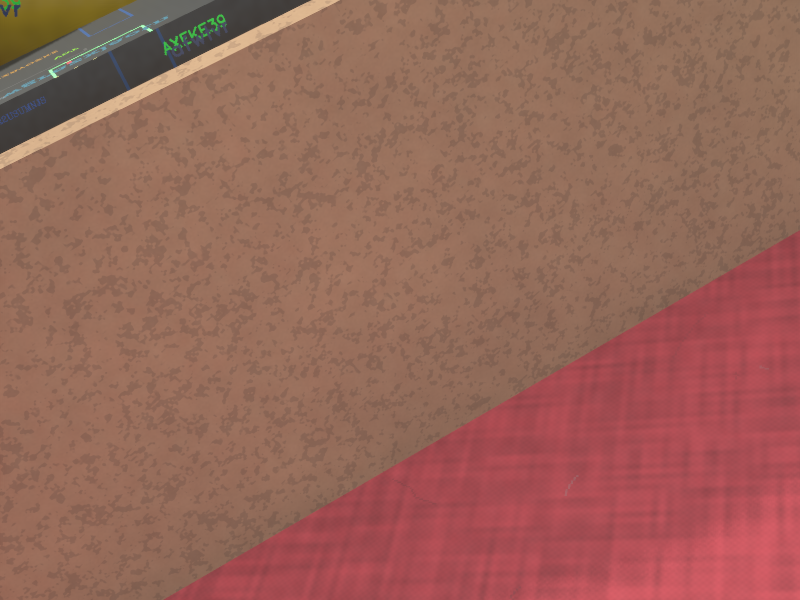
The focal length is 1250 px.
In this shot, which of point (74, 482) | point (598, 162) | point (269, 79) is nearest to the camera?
point (269, 79)

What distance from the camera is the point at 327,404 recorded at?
0.30 m

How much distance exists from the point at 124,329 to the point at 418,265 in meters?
0.07

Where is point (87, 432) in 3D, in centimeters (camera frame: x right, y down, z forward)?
(-6.9, 2.9, 27.8)

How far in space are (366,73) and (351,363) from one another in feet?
0.24

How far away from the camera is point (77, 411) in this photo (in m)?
0.27

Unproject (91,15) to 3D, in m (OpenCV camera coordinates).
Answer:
(-0.089, -0.082, 0.361)

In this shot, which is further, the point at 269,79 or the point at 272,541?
the point at 272,541

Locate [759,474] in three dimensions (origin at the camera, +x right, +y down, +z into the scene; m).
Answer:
(0.082, 0.040, 0.285)

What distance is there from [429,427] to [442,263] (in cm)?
4.7

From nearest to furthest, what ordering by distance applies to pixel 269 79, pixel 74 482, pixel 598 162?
pixel 269 79, pixel 74 482, pixel 598 162

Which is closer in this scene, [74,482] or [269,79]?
[269,79]

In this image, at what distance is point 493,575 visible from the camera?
285 mm

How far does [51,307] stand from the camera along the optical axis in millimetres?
260

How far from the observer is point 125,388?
277mm

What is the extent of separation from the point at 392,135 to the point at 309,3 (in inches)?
1.36

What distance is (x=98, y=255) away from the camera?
259 mm

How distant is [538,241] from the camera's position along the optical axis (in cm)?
30.8

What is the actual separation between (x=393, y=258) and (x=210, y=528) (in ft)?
0.26

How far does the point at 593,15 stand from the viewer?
28.4 centimetres

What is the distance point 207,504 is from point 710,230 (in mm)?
148

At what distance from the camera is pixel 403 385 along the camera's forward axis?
311 millimetres
